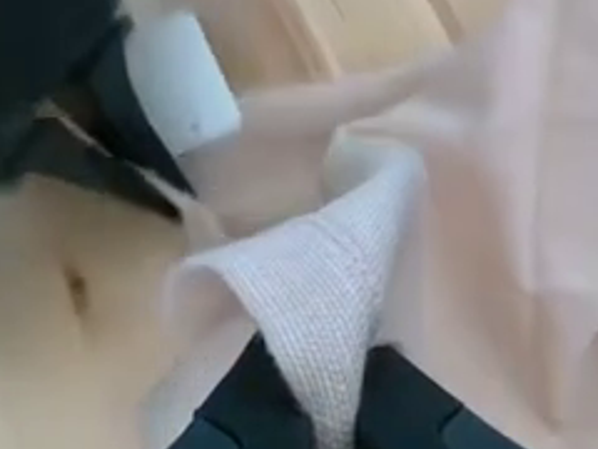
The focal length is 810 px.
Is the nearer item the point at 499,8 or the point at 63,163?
the point at 63,163

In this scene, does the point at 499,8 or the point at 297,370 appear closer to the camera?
the point at 297,370

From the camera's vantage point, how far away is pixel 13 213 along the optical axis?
32.0 centimetres

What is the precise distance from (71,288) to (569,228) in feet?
0.594

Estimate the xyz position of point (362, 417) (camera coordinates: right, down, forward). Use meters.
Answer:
(0.006, 0.018, 0.076)

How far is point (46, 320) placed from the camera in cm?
30.6

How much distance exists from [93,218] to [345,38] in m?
0.125

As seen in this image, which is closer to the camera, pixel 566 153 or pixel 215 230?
pixel 566 153

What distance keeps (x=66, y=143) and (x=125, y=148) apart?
28 mm

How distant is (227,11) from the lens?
0.339 m

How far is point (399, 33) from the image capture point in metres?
0.329

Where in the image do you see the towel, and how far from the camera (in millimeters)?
[305, 298], 89 millimeters

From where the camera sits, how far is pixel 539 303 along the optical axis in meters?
0.257

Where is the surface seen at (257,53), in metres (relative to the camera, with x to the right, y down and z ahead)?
(-0.018, -0.070, 0.332)

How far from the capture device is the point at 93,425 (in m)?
0.292

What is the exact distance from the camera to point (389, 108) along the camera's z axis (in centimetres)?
30.5

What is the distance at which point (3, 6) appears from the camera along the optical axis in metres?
0.204
